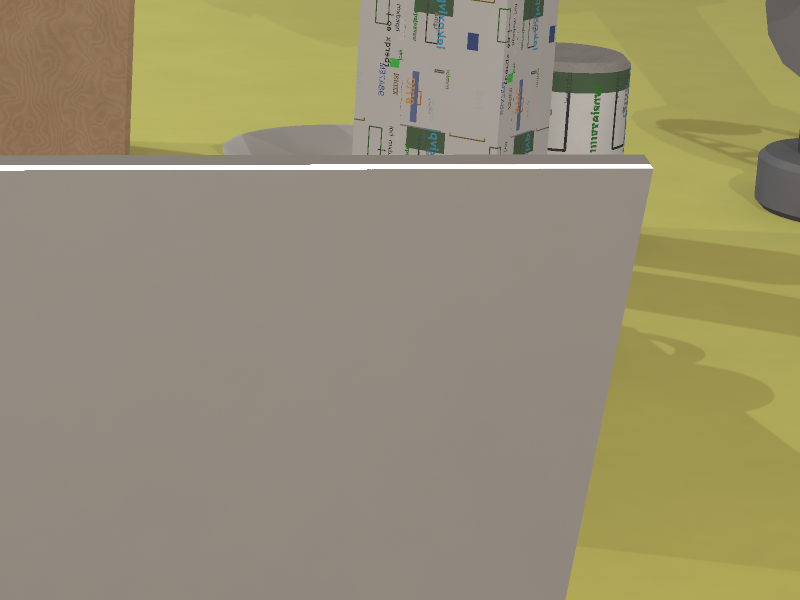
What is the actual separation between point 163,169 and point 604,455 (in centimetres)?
46.2

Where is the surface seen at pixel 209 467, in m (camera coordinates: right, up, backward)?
(-0.059, -0.052, -0.823)

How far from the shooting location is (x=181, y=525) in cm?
83.2

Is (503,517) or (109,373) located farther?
(503,517)

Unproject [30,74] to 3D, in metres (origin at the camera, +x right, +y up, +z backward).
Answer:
(-0.160, 0.098, -1.157)

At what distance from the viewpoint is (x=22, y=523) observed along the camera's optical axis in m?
0.82

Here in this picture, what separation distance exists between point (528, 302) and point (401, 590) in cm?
11.2

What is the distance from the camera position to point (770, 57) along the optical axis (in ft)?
7.28

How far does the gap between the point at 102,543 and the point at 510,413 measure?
0.13m

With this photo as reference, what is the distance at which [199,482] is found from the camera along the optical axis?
0.82 m

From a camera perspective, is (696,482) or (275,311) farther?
(696,482)

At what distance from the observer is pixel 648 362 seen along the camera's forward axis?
133.0 cm

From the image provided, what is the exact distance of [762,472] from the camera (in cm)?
117.6

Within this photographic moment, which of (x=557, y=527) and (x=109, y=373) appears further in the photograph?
(x=557, y=527)

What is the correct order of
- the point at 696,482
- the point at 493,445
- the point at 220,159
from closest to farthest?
the point at 220,159 → the point at 493,445 → the point at 696,482

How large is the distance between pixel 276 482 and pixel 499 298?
0.09 m

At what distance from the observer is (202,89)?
1939 mm

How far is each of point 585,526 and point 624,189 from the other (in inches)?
12.35

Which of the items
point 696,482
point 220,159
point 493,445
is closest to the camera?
point 220,159

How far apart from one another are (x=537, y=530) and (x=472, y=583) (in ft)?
0.09

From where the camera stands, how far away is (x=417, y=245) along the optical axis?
0.80m

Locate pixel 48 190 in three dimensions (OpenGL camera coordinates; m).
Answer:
(-0.100, 0.031, -0.758)

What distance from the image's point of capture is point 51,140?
3.831ft
